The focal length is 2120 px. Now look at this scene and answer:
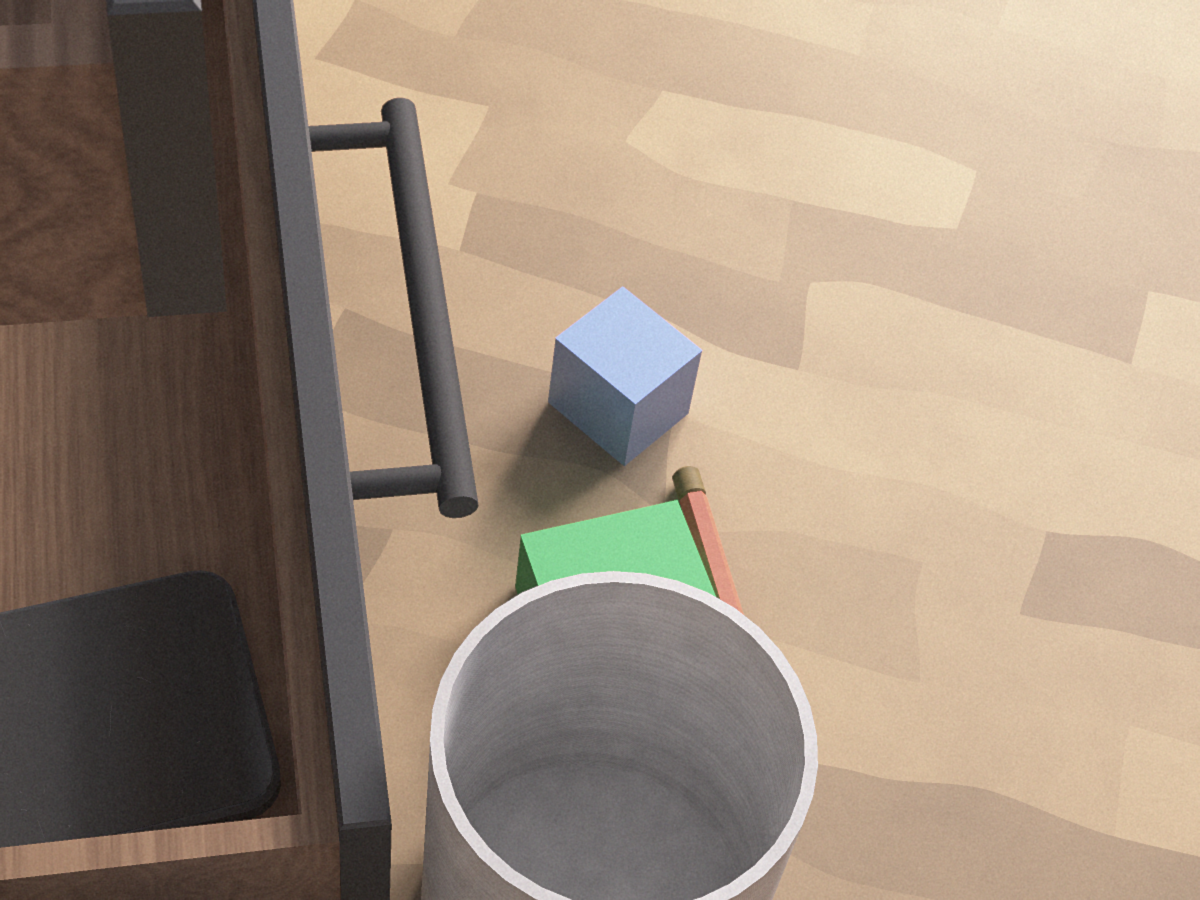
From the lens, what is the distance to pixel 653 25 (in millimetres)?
764

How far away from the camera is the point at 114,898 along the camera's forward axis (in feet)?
1.650

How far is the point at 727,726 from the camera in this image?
541 mm

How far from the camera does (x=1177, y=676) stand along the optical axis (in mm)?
628

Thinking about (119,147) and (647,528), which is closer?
(119,147)

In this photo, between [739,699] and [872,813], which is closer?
[739,699]

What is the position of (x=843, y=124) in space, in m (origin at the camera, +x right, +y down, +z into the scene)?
(0.085, -0.114, 0.744)

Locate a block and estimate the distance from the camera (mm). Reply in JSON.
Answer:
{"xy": [623, 375], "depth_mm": 632}

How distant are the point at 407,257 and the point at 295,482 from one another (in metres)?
0.097

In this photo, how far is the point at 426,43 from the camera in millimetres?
748

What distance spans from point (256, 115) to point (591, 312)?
0.115m

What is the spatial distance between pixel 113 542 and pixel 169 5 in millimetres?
343

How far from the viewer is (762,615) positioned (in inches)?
24.69

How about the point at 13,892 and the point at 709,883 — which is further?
the point at 709,883

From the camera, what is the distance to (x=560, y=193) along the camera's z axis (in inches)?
28.12

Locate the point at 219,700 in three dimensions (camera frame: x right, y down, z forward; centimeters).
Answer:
(-10.1, 6.6, 56.3)

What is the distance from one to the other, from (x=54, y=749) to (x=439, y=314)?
0.529ft

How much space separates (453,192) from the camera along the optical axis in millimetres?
710
